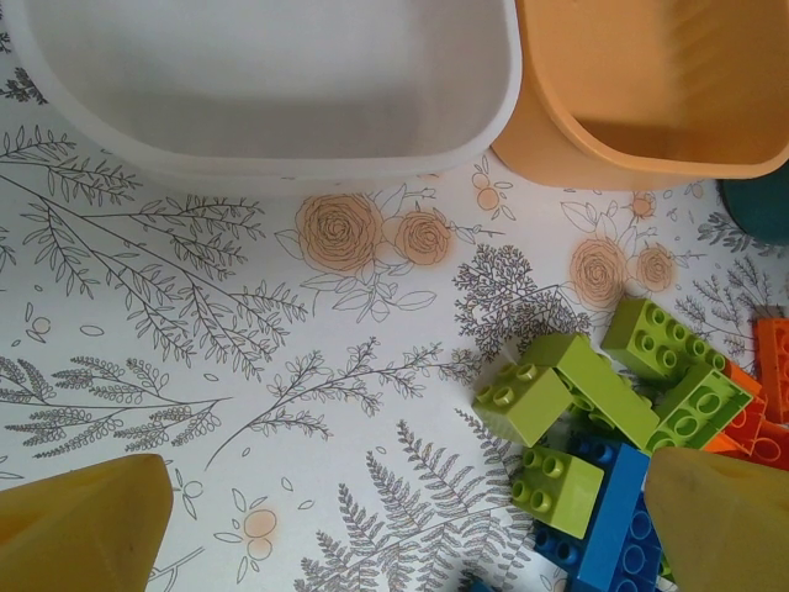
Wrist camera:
Suppose another picture is butted against this photo's left edge. Is the orange bowl at (x=641, y=86) nearer that shared border than the opposite edge?
Answer: No.
If a marble started at the orange bowl at (x=641, y=86) and rolled straight toward the right edge of the photo, would it cross the photo's centre line?
Answer: No.
